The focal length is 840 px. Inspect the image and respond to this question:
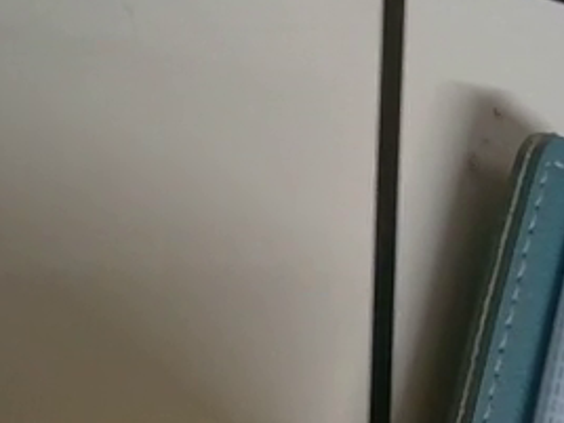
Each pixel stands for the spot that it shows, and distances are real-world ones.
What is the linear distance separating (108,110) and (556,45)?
70mm

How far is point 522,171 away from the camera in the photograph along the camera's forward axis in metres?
0.099

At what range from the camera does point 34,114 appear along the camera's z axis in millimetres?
75

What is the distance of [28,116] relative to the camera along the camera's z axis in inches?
2.94

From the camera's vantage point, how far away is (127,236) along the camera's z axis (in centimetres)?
8.0

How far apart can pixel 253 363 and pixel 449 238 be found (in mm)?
33

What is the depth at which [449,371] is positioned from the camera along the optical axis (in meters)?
0.107

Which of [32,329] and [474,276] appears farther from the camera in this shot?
[474,276]

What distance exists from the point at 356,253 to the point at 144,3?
0.120ft

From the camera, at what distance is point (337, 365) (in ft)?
0.314

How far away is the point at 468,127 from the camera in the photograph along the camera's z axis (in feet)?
0.355

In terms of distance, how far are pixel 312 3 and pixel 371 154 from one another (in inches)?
0.73

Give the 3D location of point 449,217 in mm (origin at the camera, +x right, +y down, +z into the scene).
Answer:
(22, 1, 106)

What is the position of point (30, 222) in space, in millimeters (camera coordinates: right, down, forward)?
(-22, 1, 75)

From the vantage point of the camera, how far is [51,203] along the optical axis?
7.6 cm

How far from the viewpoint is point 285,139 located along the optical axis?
0.091 meters

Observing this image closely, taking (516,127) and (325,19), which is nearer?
(325,19)

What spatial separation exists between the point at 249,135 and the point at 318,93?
1.1cm

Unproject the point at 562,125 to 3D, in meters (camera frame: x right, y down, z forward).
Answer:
(0.041, -0.013, 0.120)
